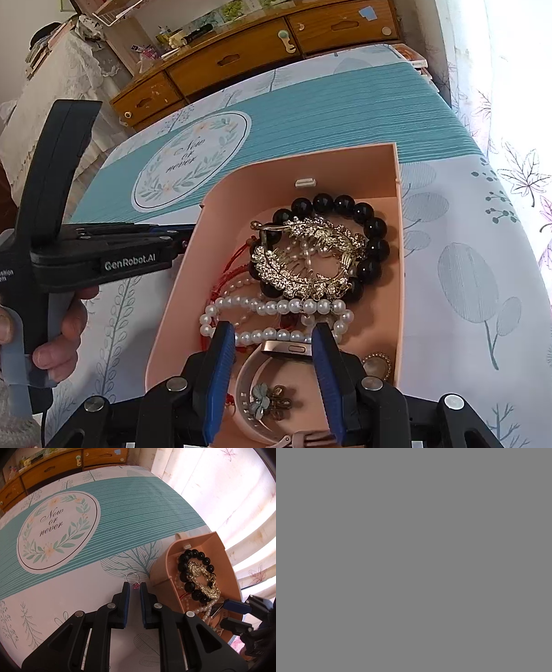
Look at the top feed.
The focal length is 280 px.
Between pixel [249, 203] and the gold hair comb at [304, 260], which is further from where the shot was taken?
The more distant is pixel [249, 203].
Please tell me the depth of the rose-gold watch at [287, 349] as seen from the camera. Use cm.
12.8 cm, roughly.
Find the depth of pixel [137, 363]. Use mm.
Around 189 mm.
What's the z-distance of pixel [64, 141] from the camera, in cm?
Roughly 10.9 cm.
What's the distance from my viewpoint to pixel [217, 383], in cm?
I'd estimate 7.7 cm.
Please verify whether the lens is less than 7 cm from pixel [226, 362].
no
